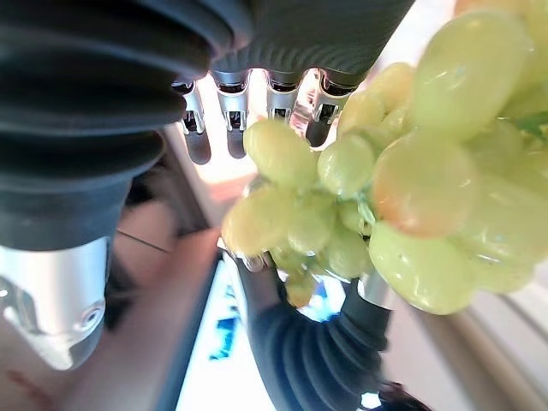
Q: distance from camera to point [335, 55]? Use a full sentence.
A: The camera is separated from point [335, 55] by 85 mm.
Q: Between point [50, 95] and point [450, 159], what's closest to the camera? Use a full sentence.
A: Of point [50, 95] and point [450, 159], the one in front from the camera's view is point [50, 95].
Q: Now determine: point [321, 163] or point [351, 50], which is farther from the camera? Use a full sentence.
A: In terms of distance to the camera, between point [321, 163] and point [351, 50] the larger belongs to point [321, 163].
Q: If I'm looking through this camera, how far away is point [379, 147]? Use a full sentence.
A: The picture puts point [379, 147] at a depth of 108 mm.
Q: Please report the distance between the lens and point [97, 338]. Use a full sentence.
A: In camera coordinates, point [97, 338] has a depth of 98 mm.
